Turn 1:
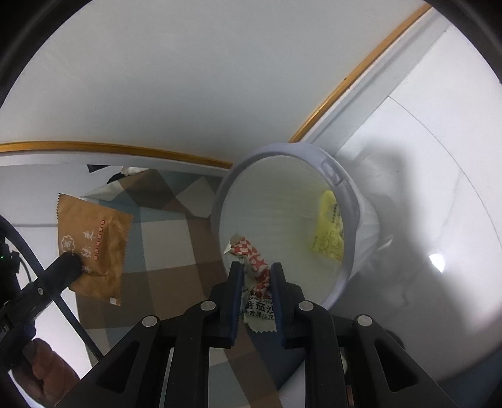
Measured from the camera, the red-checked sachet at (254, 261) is 4.7 inches away.
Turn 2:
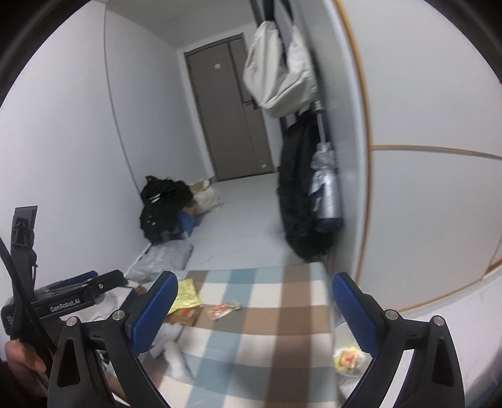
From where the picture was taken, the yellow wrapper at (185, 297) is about 15.1 inches away.
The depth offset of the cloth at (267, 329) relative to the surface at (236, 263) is -31.9 inches.
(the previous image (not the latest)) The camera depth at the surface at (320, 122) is 9.9 inches.
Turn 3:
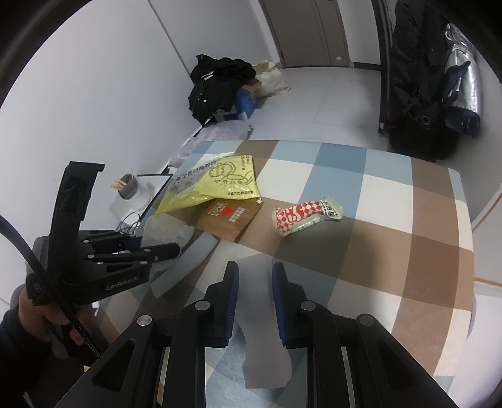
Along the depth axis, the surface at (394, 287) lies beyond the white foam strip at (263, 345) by 1.3 inches.
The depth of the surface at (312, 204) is 6.9 inches.
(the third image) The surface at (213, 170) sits 9.2 inches from the camera.
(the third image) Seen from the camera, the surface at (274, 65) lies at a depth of 48.1 inches.
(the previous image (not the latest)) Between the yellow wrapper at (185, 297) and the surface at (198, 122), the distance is 96.7 inches.
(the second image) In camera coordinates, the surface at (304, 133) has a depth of 18.1 inches.
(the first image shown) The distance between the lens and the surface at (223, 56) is 5.3 inches.
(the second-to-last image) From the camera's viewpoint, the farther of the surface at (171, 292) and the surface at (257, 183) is the surface at (257, 183).
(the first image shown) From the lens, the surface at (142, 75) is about 4.5 inches away.
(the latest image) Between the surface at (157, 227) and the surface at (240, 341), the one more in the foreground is the surface at (240, 341).
